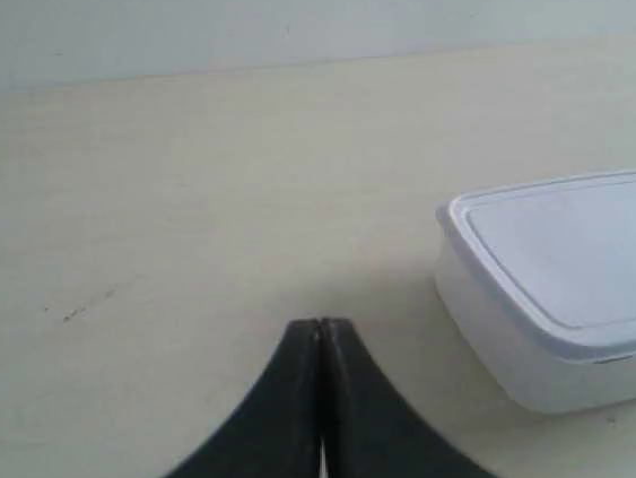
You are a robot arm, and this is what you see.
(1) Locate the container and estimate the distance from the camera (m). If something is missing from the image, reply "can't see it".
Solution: (569, 281), 0.30 meters
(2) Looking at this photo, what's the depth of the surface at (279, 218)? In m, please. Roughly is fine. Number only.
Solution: 0.43
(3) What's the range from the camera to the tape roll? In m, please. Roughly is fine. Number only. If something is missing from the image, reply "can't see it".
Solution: can't see it
